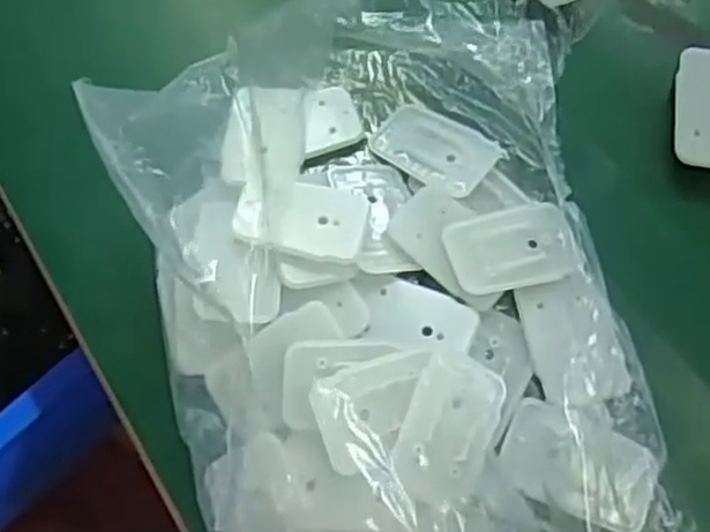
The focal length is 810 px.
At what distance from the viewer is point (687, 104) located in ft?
1.471

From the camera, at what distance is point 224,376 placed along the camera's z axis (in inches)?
15.62

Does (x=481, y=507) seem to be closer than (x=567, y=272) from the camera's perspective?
Yes

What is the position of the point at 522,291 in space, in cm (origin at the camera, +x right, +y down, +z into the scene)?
(8.7, 1.2, 42.7)

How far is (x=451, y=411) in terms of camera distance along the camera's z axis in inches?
15.25

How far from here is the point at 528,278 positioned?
42.3 centimetres

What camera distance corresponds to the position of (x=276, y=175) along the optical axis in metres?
0.433

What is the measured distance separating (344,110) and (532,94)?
107mm

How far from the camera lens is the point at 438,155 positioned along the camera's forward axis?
456 mm

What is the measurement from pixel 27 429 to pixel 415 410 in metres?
0.276

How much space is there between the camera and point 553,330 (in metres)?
0.418

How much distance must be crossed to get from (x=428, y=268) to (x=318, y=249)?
5.9 cm

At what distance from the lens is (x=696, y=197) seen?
456mm

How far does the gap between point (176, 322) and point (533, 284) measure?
183mm

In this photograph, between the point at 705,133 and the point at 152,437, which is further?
the point at 705,133

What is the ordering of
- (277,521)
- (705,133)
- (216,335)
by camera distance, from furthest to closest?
(705,133) → (216,335) → (277,521)

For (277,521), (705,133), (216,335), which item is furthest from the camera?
(705,133)

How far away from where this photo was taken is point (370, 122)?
1.523 ft

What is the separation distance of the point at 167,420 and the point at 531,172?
23.6 centimetres

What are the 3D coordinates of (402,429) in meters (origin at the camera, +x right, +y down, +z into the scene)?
(0.021, 0.074, 0.376)

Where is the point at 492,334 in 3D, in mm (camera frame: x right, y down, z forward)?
(69, 34, 417)

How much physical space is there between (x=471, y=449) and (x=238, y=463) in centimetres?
10.7
